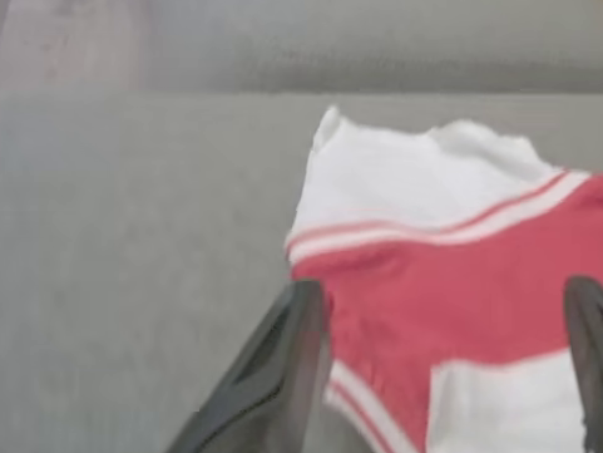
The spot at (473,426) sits 0.172 m from the camera.
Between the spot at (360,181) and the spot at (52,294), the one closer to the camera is the spot at (52,294).
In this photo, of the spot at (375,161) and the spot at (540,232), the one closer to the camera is the spot at (540,232).
